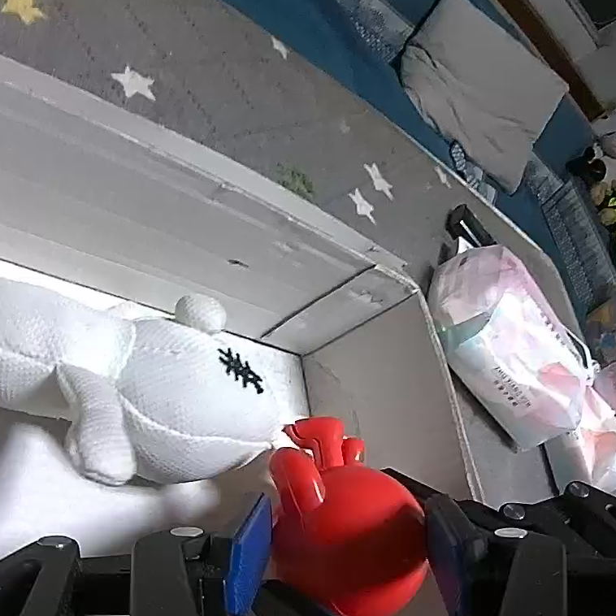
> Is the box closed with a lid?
No, the box is open at the top.
> Estimate the round red toy at 336,506's real width, not how big it looks in the image. Give it in centimeters.
5.6 centimetres
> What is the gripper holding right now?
A shiny, round red object
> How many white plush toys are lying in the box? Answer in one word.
One
> Estimate the distance between the camera and the open white box at 19,171. Give it in centimeters.
14.9 centimetres
